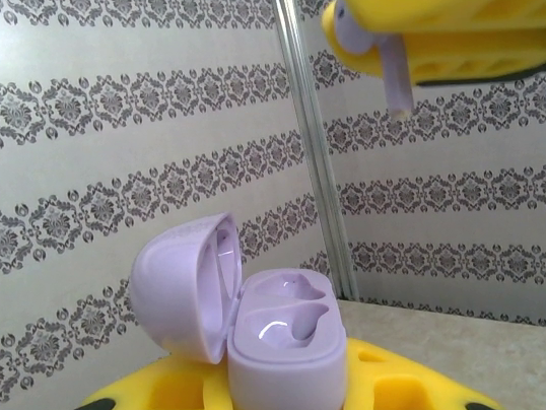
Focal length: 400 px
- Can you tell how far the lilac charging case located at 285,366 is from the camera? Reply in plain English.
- The lilac charging case located at 285,366 sits about 5.8 centimetres away.
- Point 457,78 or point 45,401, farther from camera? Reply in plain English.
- Point 45,401, by depth.
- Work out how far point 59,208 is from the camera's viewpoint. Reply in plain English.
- It's about 49.6 centimetres away.
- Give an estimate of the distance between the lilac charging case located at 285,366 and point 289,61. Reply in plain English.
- ~81.3 centimetres
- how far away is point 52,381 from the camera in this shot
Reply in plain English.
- It's roughly 47.8 centimetres from the lens.
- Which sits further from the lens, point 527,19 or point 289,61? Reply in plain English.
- Point 289,61.
